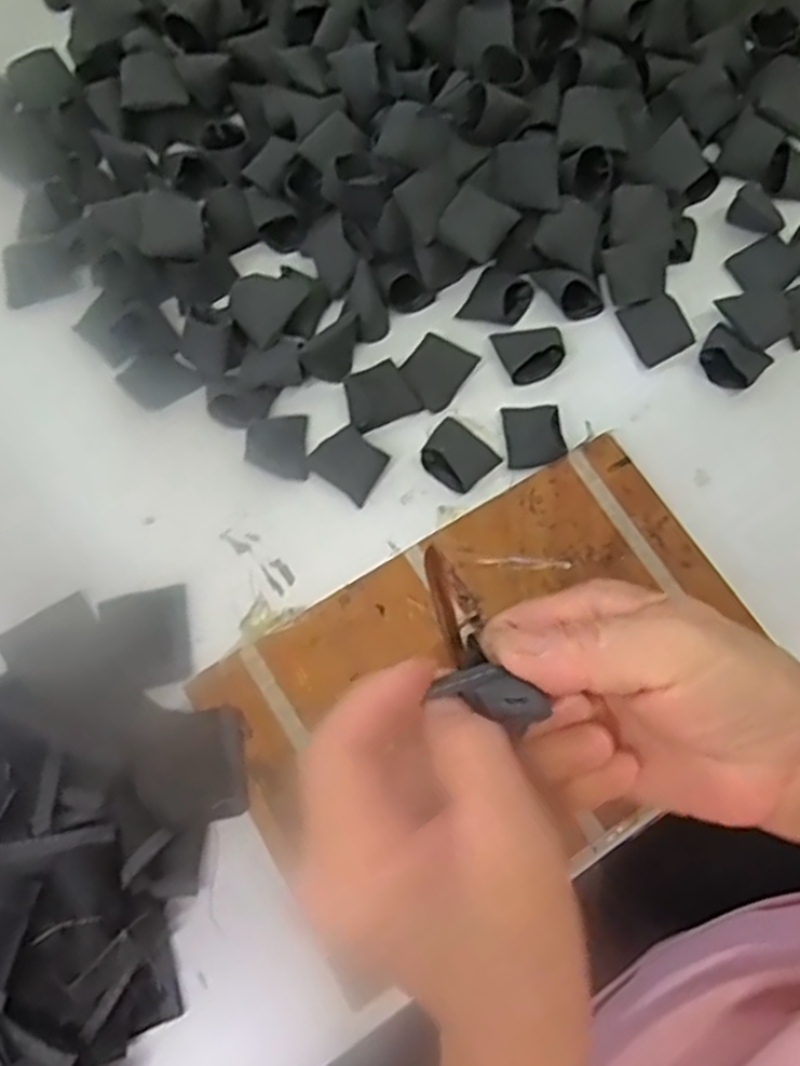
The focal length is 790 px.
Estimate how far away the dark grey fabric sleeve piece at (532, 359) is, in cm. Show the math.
Opposite edges: (493, 348), (564, 348)
Actual span ≈ 4.3 cm
Apparent span = 564 - 493 = 71 px
Distance = focal length * actual span / apparent span = 790 * 4.3 / 71 = 47.8 cm
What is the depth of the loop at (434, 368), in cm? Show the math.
Opposite edges: (466, 350), (424, 409)
Actual span ≈ 4.3 cm
Apparent span = sqrt((466 - 424)^2 + (409 - 350)^2) = 72 px
Distance = focal length * actual span / apparent span = 790 * 4.3 / 72 = 47.2 cm
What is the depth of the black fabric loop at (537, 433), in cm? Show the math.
Opposite edges: (530, 407), (538, 467)
Actual span ≈ 3.5 cm
Apparent span = sqrt((538 - 530)^2 + (467 - 407)^2) = 61 px
Distance = focal length * actual span / apparent span = 790 * 3.5 / 61 = 45.3 cm
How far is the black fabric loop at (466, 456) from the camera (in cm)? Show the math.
Opposite edges: (431, 432), (485, 476)
Actual span ≈ 4.0 cm
Apparent span = sqrt((485 - 431)^2 + (476 - 432)^2) = 70 px
Distance = focal length * actual span / apparent span = 790 * 4.0 / 70 = 45.1 cm
